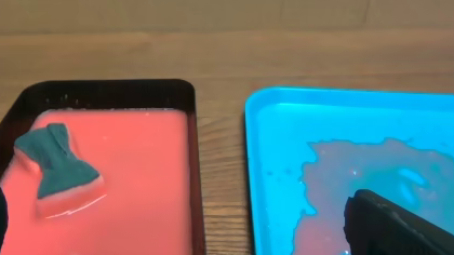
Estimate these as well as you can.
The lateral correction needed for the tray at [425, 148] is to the right.
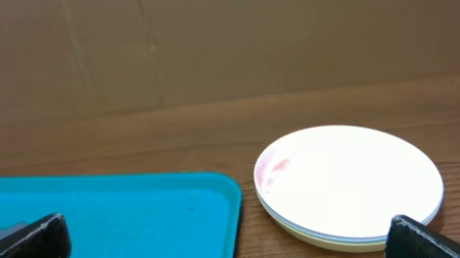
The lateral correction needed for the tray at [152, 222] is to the left.
